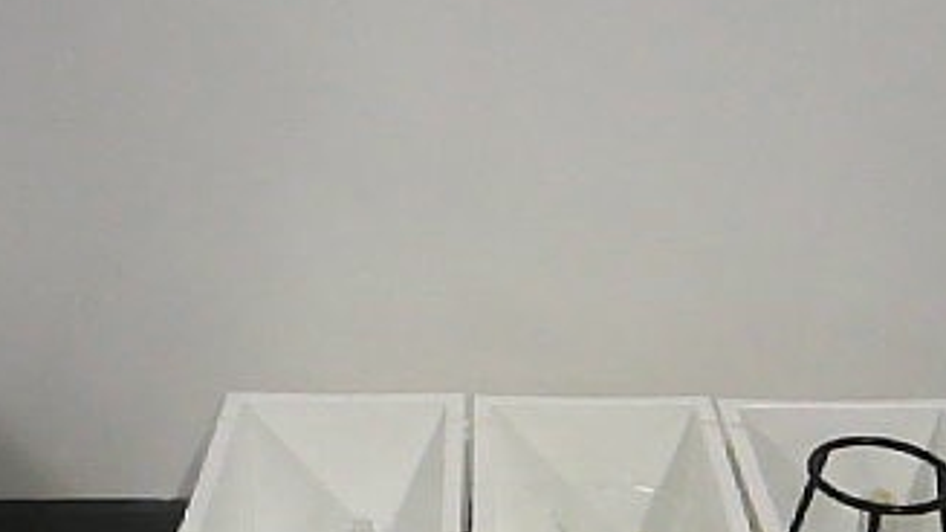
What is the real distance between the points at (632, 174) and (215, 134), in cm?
26.8
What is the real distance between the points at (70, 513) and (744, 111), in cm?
54.2
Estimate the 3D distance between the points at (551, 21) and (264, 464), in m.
0.336
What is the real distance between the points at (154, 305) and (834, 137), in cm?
45.7
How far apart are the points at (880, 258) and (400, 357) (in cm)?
32.7
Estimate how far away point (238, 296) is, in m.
0.950
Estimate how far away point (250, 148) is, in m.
0.909
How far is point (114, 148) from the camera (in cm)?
90.5
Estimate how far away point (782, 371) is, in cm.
97.0
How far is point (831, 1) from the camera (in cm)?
87.6
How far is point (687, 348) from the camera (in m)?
0.967
